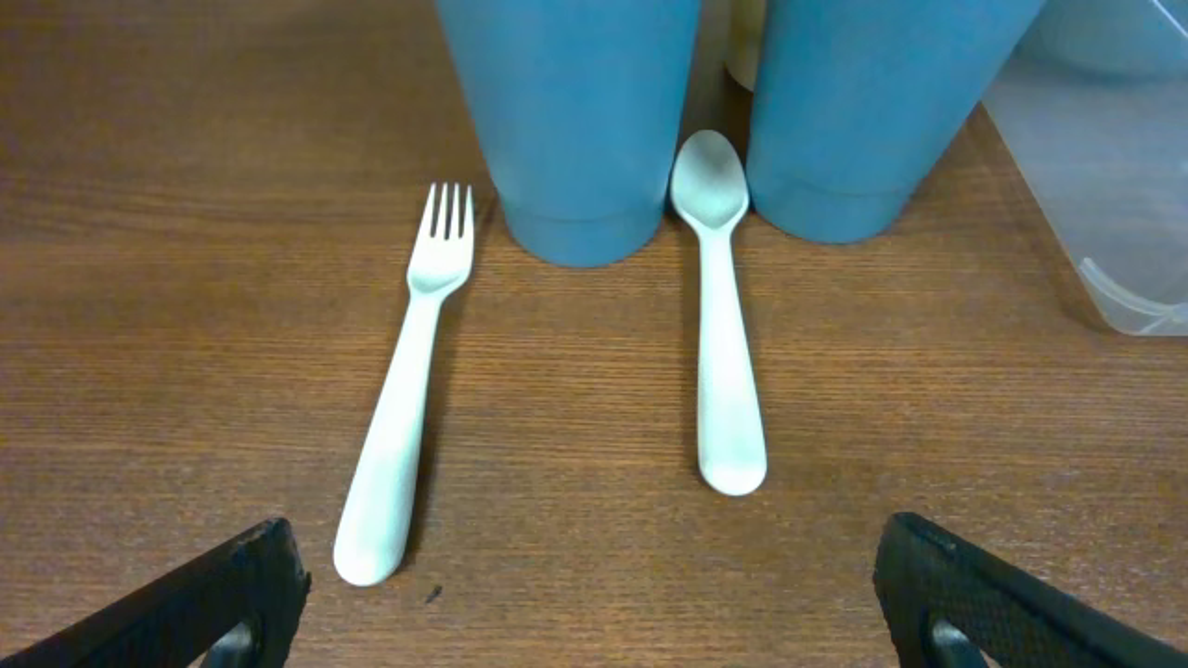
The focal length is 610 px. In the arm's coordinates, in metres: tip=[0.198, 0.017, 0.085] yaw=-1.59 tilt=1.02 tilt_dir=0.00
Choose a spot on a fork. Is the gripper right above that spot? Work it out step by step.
Fork: pixel (377, 513)
Going straight down, the gripper lands at: (604, 626)
Error right in the image ≈ -0.071 m
Error up in the image ≈ 0.032 m
Image right, in the arm's axes = (cos(yaw), sin(yaw)) = (cos(-1.59), sin(-1.59)) = (-0.019, -1.000)
Image up, in the arm's axes = (-sin(yaw), cos(yaw)) = (1.000, -0.019)
Move = error right × image right + error up × image up = -0.071 × (-0.019, -1.000) + 0.032 × (1.000, -0.019) = (0.033, 0.070) m
New position = tip + move = (0.198, 0.017) + (0.033, 0.070) = (0.231, 0.087) m
Length of the move = √(0.033² + 0.070²) = 0.077 m
Lined up (within 0.02 m)? 0.077 ≥ 0.02, so no
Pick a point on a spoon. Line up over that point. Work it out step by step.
Spoon: pixel (711, 197)
Going straight down, the gripper lands at: (604, 626)
Error right in the image ≈ 0.047 m
Error up in the image ≈ 0.164 m
Image right, in the arm's axes = (cos(yaw), sin(yaw)) = (cos(-1.59), sin(-1.59)) = (-0.019, -1.000)
Image up, in the arm's axes = (-sin(yaw), cos(yaw)) = (1.000, -0.019)
Move = error right × image right + error up × image up = 0.047 × (-0.019, -1.000) + 0.164 × (1.000, -0.019) = (0.163, -0.050) m
New position = tip + move = (0.198, 0.017) + (0.163, -0.050) = (0.361, -0.033) m
Length of the move = √(0.163² + (-0.050)²) = 0.170 m
Lined up before the move (within 0.02 m)? 0.170 ≥ 0.02, so no
